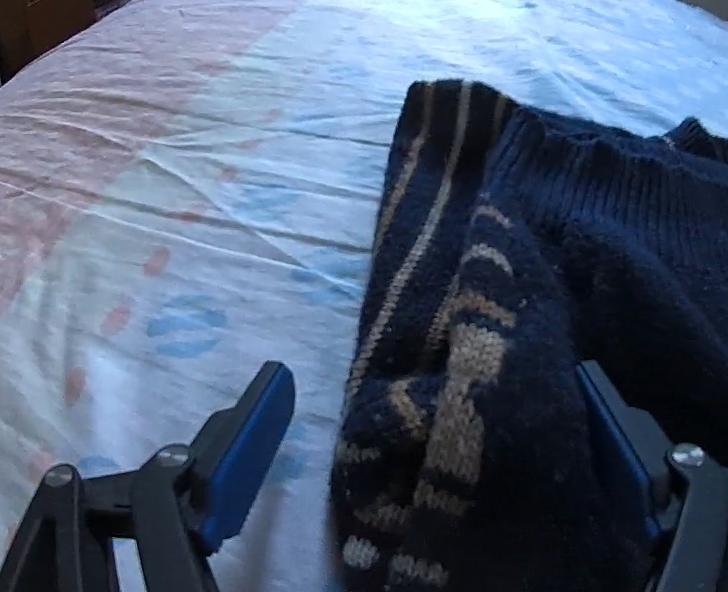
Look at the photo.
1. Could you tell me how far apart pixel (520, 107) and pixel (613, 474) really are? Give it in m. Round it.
Around 0.17 m.
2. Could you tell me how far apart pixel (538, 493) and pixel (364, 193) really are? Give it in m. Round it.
Around 0.15 m.
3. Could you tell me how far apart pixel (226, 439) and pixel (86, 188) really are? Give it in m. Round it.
Around 0.18 m.
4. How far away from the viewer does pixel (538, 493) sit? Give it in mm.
81 mm, roughly.
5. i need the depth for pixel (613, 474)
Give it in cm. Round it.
About 7 cm.
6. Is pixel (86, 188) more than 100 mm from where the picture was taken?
Yes.
